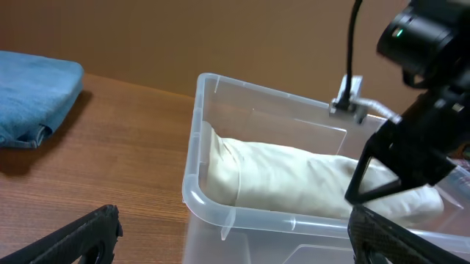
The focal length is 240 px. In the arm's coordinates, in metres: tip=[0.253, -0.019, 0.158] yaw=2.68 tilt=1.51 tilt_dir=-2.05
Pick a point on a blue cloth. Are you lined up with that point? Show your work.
Blue cloth: pixel (29, 96)
Spot straight below the gripper: below the picture
Gap right in the picture ≈ -0.271 m
Gap up in the picture ≈ 0.254 m
Picture right, in the arm's axes = (cos(yaw), sin(yaw)) = (cos(2.68), sin(2.68)) = (-0.895, 0.445)
Picture up, in the arm's axes = (-sin(yaw), cos(yaw)) = (-0.445, -0.895)
Move = gap right · picture right + gap up · picture up = -0.271 · (-0.895, 0.445) + 0.254 · (-0.445, -0.895) = (0.130, -0.348) m
New position = tip + move = (0.253, -0.019) + (0.130, -0.348) = (0.383, -0.367) m
Length of the move = √(0.130² + (-0.348)²) = 0.371 m
Lined up (within 0.02 m)? 0.371 ≥ 0.02, so no
